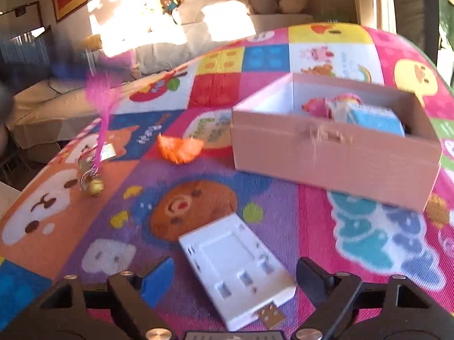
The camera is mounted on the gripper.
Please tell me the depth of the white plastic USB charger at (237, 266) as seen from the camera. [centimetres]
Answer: 15.8cm
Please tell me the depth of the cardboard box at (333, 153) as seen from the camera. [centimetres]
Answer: 20.9cm
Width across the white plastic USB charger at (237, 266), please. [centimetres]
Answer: 4.9cm
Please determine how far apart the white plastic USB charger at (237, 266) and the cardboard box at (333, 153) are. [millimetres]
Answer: 128mm
